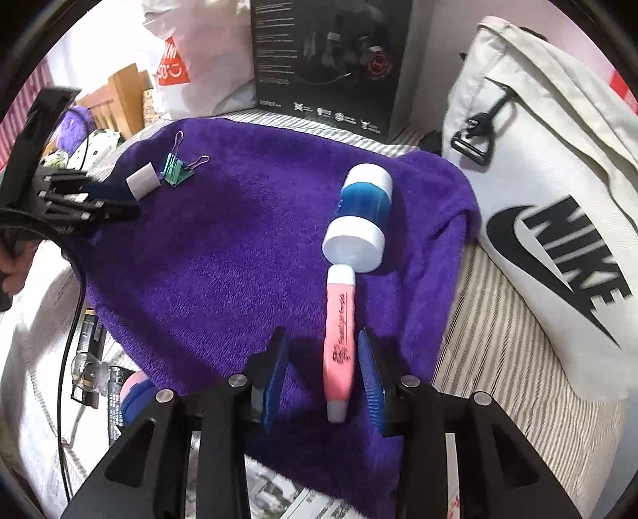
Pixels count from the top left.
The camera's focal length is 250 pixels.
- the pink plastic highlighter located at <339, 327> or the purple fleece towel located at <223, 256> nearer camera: the pink plastic highlighter
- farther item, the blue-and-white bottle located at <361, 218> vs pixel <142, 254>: pixel <142, 254>
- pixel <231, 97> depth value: 0.284 metres
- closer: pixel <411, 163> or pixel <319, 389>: pixel <319, 389>
